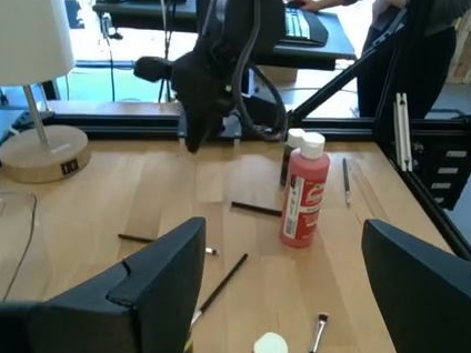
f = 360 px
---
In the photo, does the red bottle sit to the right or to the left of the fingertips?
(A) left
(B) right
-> (B)
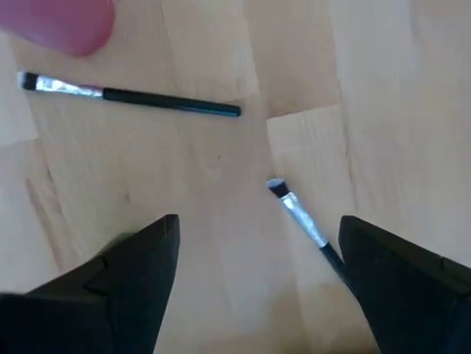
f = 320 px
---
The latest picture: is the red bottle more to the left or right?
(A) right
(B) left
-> (B)
